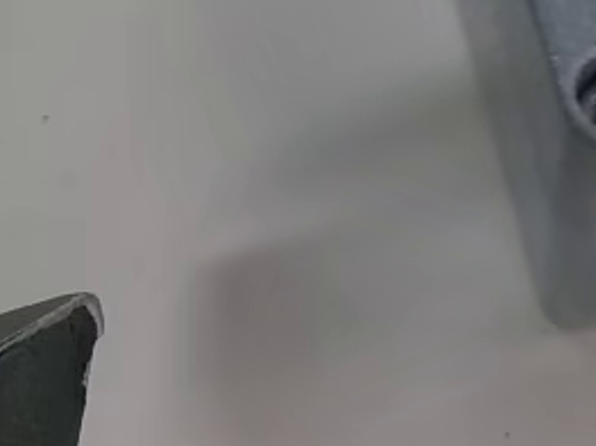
Report the point-to-point distance between pixel (583,37) and pixel (486,406).
(A) 0.12 m (B) 0.06 m
B
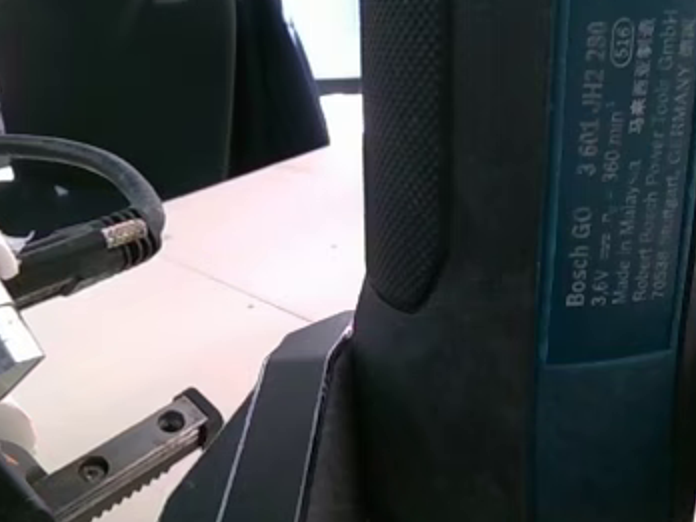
Report the point-to-point distance between pixel (681,337) and pixel (597,21).
(A) 0.03 m (B) 0.05 m
A
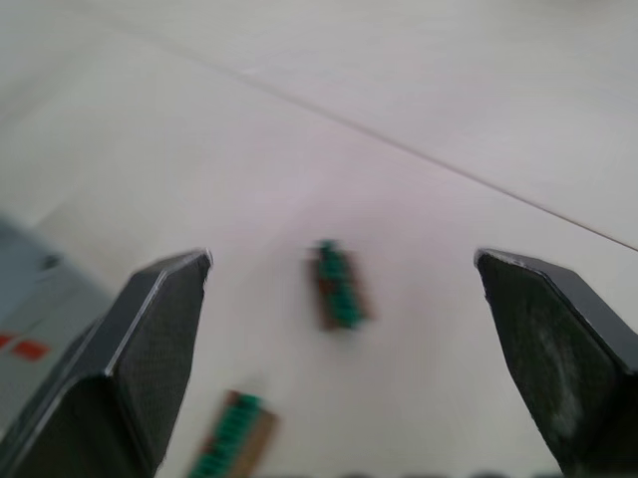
Report the point-to-point distance between pixel (164,270) and pixel (567,439).
(A) 0.02 m (B) 0.03 m (C) 0.08 m (D) 0.05 m
C
